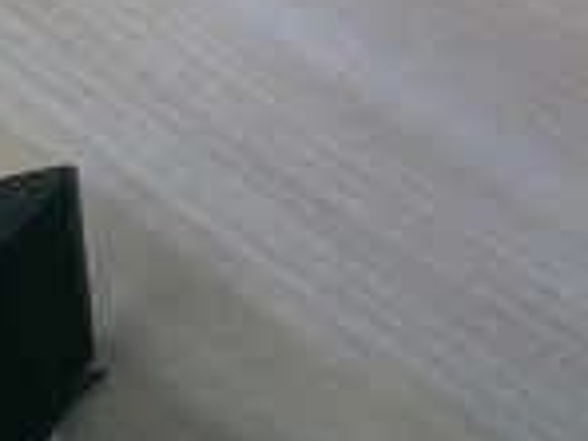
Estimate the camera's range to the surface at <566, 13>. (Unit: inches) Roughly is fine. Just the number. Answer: 4
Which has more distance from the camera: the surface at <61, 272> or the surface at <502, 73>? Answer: surface at <502, 73>
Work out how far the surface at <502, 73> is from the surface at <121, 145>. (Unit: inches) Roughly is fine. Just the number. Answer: 2
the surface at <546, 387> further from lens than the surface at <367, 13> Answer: no
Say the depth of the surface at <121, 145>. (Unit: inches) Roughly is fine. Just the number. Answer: 4
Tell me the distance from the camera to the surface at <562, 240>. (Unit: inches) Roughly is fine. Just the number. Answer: 4
